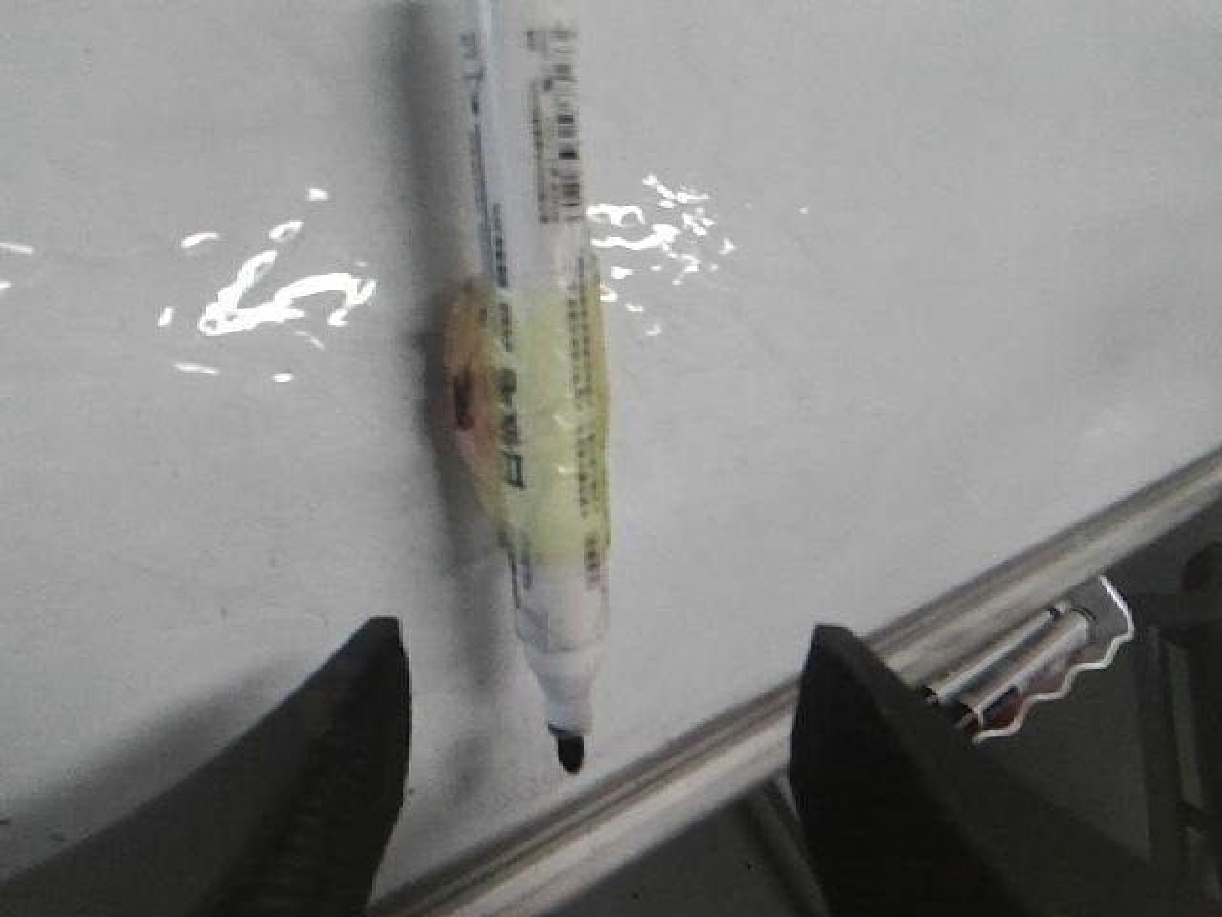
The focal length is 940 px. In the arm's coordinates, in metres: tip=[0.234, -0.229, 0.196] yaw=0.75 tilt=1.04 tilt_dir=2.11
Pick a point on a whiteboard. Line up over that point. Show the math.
Whiteboard: at (909, 237)
Where the gripper would land: (446, 838)
Gap right in the image ≈ 0.080 m
Gap up in the image ≈ 0.127 m
Image right, in the arm's axes = (cos(yaw), sin(yaw)) = (cos(0.75), sin(0.75)) = (0.732, 0.682)
Image up, in the arm's axes = (-sin(yaw), cos(yaw)) = (-0.682, 0.732)
Move = gap right × image right + gap up × image up = 0.080 × (0.732, 0.682) + 0.127 × (-0.682, 0.732) = (-0.028, 0.148) m
New position = tip + move = (0.234, -0.229) + (-0.028, 0.148) = (0.206, -0.081) m
Length of the move = √((-0.028)² + 0.148²) = 0.151 m
Lined up before the move (within 0.02 m)? 0.151 ≥ 0.02, so no
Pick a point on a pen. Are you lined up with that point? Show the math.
Pen: at (524, 339)
Where the gripper would land: (446, 838)
Gap right in the image ≈ -0.017 m (as if seen from straight overhead; perspective puts the point's pixel right of the landing spot)
Gap up in the image ≈ 0.045 m
Image right, in the arm's axes = (cos(yaw), sin(yaw)) = (cos(0.75), sin(0.75)) = (0.732, 0.682)
Image up, in the arm's axes = (-sin(yaw), cos(yaw)) = (-0.682, 0.732)
Move = gap right × image right + gap up × image up = -0.017 × (0.732, 0.682) + 0.045 × (-0.682, 0.732) = (-0.043, 0.021) m
New position = tip + move = (0.234, -0.229) + (-0.043, 0.021) = (0.191, -0.208) m
Length of the move = √((-0.043)² + 0.021²) = 0.048 m
Lined up (within 0.02 m)? 0.048 ≥ 0.02, so no
